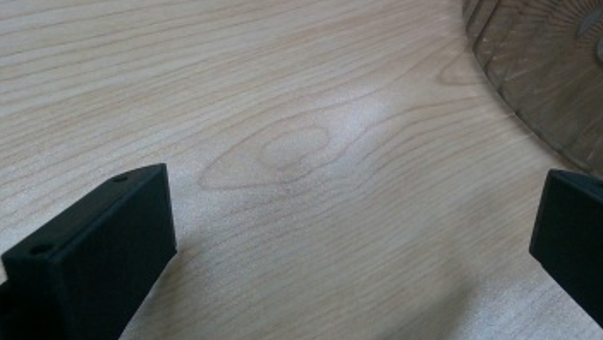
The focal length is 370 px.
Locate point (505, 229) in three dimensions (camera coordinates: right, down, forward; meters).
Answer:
(0.064, 0.019, 0.114)

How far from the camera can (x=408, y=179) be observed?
0.391 feet

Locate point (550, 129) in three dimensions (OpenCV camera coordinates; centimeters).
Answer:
(9.0, -1.5, 13.0)

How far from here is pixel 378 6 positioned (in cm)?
16.1

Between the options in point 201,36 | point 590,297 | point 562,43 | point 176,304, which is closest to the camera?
point 590,297

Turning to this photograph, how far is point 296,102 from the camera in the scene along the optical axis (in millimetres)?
130

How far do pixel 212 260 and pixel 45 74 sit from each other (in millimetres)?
85

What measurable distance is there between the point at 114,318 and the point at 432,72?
131 millimetres

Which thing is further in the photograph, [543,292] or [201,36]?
[201,36]

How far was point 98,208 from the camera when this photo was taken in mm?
67

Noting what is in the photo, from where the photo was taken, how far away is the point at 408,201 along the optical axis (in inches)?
4.53

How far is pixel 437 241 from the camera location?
110 millimetres

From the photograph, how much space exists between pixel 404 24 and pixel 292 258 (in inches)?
4.40

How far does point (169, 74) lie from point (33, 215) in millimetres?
59

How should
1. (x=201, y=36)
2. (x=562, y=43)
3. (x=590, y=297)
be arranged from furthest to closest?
(x=201, y=36)
(x=562, y=43)
(x=590, y=297)

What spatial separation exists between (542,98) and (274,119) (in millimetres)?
95

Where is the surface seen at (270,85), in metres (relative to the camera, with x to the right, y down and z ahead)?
(-0.011, -0.030, 0.133)

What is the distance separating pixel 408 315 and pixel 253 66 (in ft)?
0.318

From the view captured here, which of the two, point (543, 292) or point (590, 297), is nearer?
point (590, 297)

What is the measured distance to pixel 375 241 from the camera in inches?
4.24

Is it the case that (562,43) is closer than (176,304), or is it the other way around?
(176,304)

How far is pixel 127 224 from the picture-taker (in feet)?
0.232

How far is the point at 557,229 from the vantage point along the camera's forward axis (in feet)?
0.265
